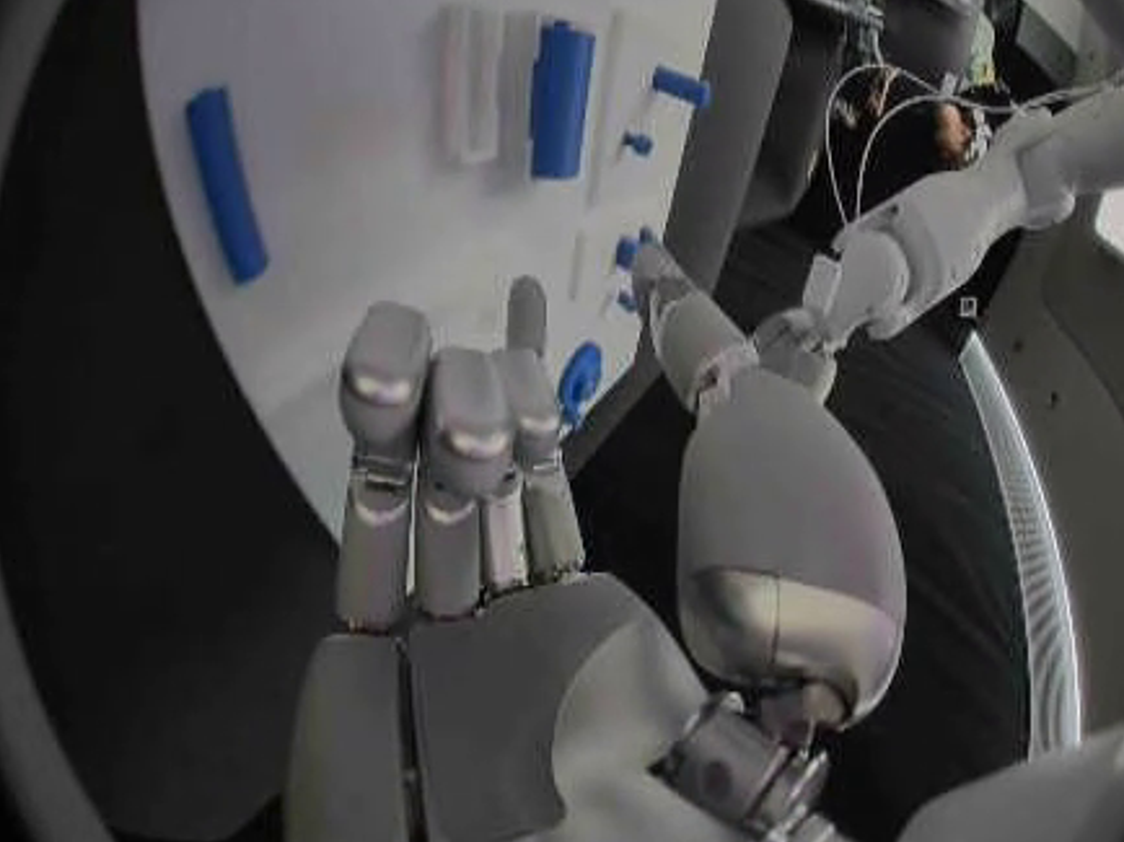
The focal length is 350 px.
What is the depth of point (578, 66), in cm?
14.0
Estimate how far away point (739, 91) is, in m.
0.398
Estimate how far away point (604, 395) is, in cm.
50.5
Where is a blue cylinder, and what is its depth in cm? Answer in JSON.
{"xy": [563, 68], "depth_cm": 13.9}
